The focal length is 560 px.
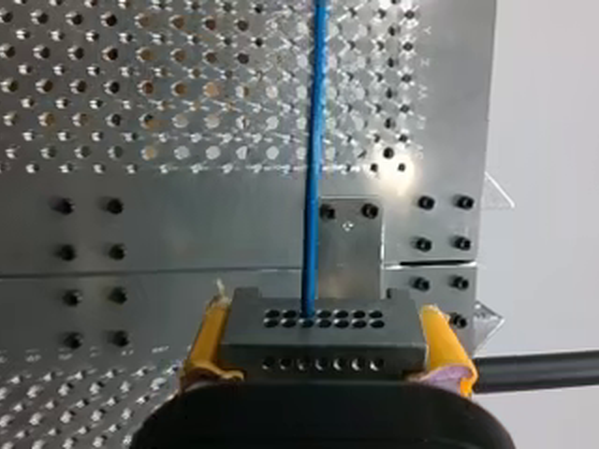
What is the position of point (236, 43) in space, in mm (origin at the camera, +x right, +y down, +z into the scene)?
(-40, -115, 366)

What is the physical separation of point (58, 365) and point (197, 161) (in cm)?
16.6

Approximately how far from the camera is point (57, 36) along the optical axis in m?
0.352

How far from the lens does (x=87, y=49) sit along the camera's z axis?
1.162 ft

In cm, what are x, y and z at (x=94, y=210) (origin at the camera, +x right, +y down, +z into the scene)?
(-13.2, -0.9, 36.9)

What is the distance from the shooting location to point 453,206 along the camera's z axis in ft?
1.322

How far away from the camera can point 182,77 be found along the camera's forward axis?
364 mm

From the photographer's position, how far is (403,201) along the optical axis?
1.303ft

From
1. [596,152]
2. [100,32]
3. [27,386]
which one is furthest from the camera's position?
[596,152]

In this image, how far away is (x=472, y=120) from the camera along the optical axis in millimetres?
393

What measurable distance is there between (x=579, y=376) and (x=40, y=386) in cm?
42.4

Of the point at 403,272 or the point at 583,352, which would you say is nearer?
the point at 403,272

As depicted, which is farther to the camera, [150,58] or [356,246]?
[356,246]

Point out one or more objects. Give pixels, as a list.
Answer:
- dark grey connector (321, 332)
- blue cable (315, 141)

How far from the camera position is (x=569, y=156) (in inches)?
16.56

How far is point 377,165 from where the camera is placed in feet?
1.284

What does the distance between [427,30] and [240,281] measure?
0.212 metres

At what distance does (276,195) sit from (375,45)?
4.70 inches
